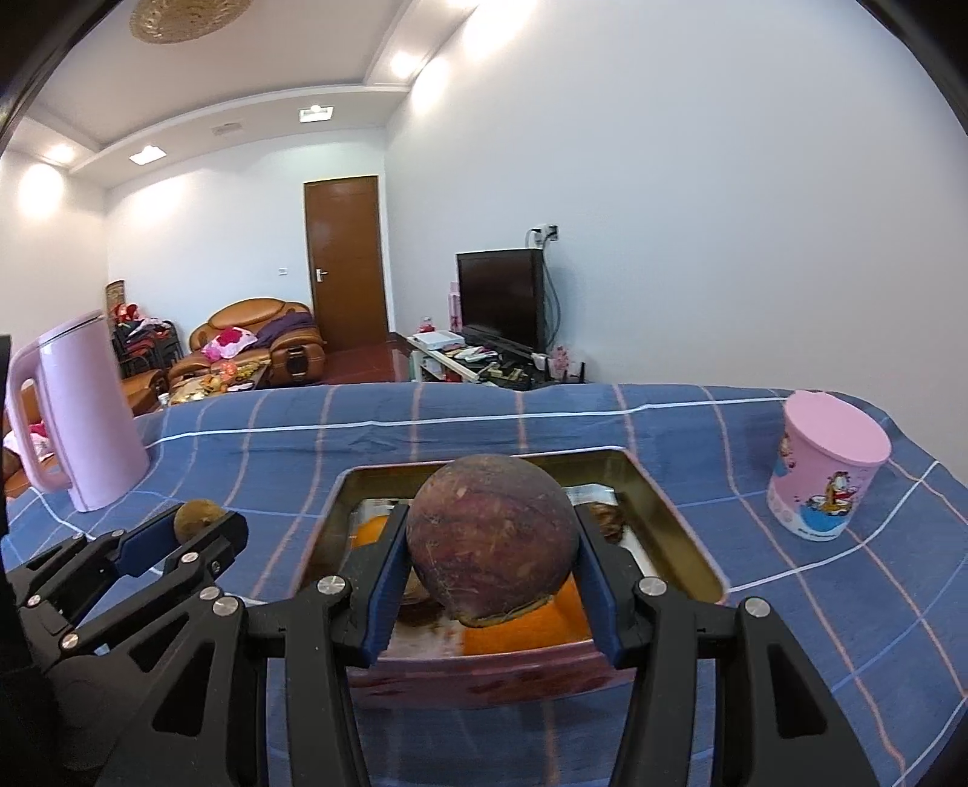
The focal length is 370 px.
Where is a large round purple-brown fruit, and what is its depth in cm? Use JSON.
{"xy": [492, 528], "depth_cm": 8.7}
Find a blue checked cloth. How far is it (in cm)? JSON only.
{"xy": [247, 454], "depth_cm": 31.3}
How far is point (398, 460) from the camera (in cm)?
30.2
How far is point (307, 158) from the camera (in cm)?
315.4
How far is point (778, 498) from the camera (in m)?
0.221
